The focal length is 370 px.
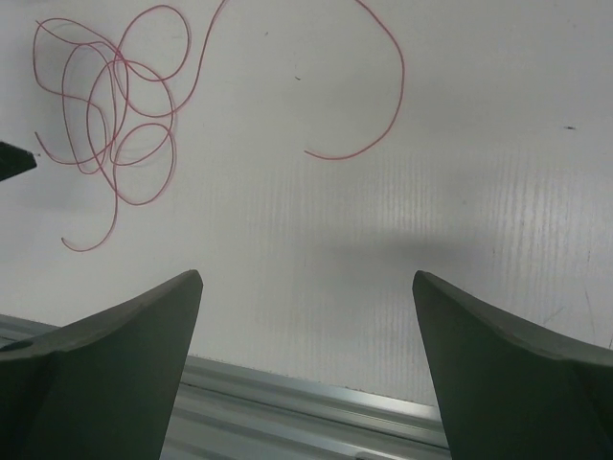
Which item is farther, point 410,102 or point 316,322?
point 316,322

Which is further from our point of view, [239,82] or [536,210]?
[239,82]

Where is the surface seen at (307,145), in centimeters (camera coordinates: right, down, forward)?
(0.0, -6.5, 27.1)

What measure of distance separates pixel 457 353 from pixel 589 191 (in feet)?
0.55

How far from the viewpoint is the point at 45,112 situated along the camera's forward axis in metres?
0.37

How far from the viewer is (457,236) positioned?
9.33 inches

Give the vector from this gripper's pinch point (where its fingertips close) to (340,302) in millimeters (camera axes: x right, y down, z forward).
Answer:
(25, 31, 118)

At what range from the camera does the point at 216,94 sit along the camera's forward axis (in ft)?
0.98

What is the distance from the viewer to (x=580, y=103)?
0.21m

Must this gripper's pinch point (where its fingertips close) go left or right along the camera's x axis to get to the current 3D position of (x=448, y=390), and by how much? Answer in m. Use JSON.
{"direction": "right", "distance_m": 0.044}

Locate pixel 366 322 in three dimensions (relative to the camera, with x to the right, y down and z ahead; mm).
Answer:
(41, 61, 262)

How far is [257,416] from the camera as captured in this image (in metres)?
0.30

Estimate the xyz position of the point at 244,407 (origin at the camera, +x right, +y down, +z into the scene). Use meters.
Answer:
(-0.051, 0.140, 0.302)

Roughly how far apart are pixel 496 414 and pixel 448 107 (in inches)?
7.87

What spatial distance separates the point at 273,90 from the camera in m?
0.28

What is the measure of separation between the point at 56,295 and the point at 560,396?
0.44 m

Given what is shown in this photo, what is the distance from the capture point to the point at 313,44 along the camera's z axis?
0.874 ft

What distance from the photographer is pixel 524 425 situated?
73 millimetres

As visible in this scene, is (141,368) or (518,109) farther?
(518,109)

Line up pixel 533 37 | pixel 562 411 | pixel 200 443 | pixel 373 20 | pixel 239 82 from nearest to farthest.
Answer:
pixel 562 411, pixel 533 37, pixel 373 20, pixel 239 82, pixel 200 443

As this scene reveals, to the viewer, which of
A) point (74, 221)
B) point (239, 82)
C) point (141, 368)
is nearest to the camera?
point (141, 368)

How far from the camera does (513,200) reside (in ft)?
0.74

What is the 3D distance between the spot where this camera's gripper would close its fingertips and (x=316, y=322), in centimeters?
13.5

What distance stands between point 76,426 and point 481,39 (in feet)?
0.88

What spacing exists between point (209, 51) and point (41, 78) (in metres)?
0.20

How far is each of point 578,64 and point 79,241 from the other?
0.42 m

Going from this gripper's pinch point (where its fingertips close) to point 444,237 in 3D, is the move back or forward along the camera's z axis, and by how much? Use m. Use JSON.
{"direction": "forward", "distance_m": 0.090}
